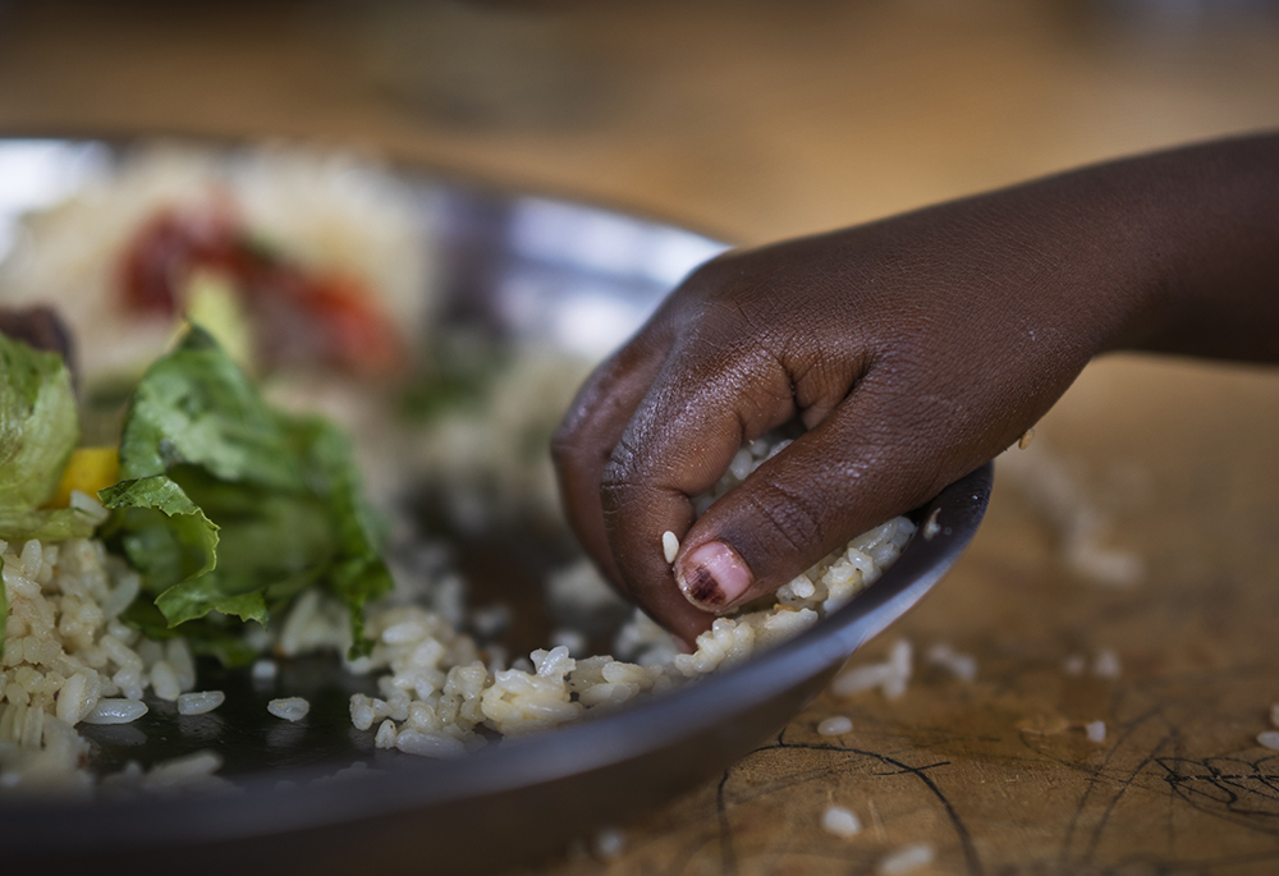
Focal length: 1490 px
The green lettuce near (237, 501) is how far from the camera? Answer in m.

0.26 metres

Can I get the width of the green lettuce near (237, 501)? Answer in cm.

6 centimetres

